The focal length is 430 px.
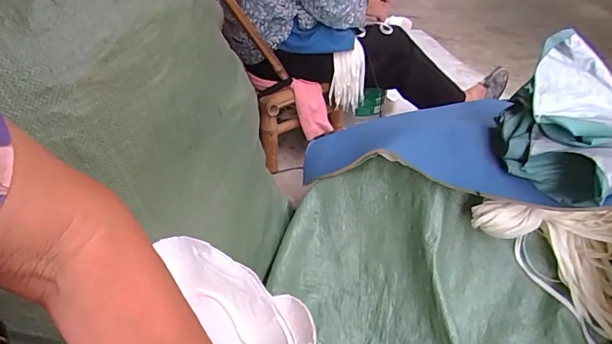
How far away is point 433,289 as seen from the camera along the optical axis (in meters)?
0.738

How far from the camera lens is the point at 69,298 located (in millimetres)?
244

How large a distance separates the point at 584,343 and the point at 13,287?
2.735 ft

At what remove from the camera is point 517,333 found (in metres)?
0.757

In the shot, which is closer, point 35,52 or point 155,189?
point 35,52

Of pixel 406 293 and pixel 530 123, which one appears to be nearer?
pixel 530 123

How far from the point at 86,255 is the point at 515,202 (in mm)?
654

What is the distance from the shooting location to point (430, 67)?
1350mm

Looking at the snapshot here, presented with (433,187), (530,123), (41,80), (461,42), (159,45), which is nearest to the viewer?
(41,80)

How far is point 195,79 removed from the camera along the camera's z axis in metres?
0.549

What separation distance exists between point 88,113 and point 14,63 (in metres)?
0.082

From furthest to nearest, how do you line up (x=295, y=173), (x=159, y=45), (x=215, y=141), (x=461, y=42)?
(x=461, y=42), (x=295, y=173), (x=215, y=141), (x=159, y=45)

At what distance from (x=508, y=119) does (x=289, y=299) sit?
484 mm

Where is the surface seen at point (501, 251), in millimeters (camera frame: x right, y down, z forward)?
(359, 147, 812)

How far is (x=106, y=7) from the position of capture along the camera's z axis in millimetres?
460

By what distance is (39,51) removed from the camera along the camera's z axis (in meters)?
0.430

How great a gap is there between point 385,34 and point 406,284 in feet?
2.651

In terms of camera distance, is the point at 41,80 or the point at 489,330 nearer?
the point at 41,80

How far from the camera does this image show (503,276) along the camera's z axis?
2.628 feet

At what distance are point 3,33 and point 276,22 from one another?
753 millimetres

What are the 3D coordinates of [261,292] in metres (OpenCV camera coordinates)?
(-0.054, 0.144, 0.510)

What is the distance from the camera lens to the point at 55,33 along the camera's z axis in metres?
0.435

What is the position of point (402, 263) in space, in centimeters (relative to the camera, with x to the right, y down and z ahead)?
(17.9, 17.1, 81.5)
